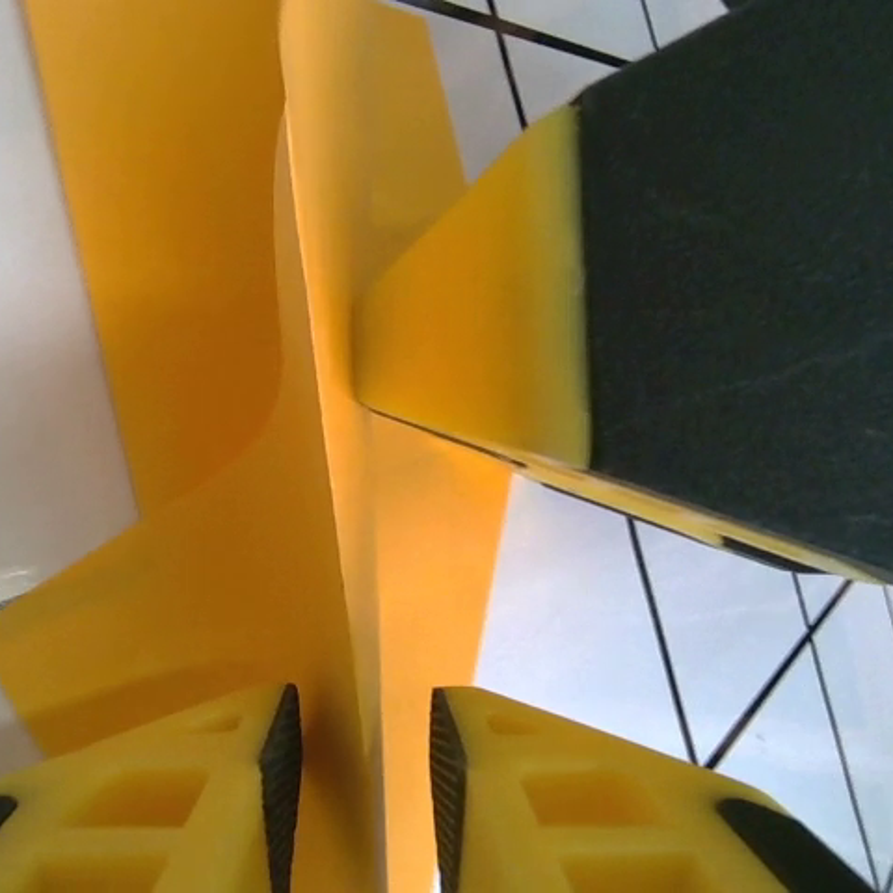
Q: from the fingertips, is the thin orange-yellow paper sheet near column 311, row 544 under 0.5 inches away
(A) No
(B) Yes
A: A
